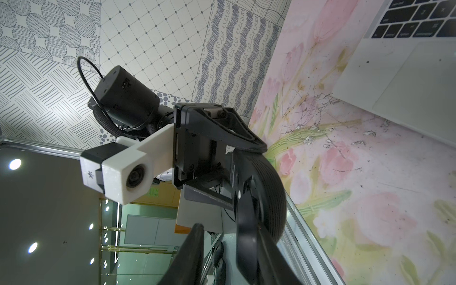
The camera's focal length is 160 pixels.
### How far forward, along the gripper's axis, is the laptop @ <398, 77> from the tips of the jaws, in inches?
6.4

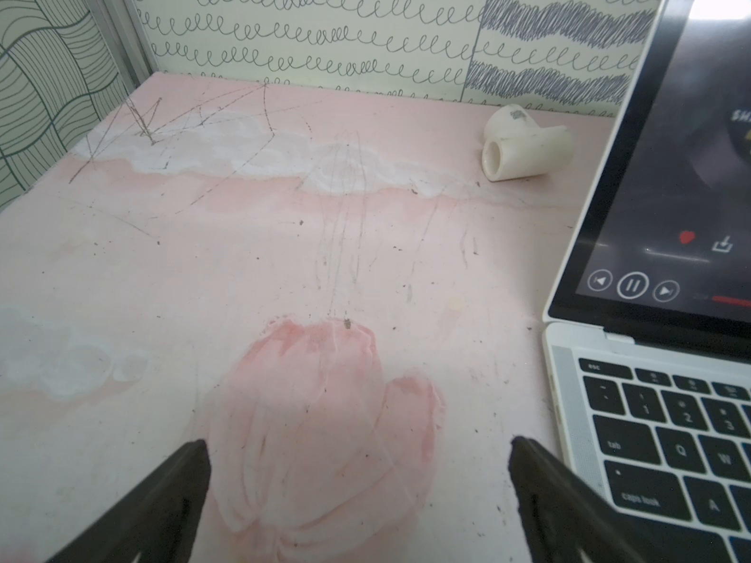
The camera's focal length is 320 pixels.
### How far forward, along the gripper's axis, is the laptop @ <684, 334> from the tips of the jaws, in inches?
3.4

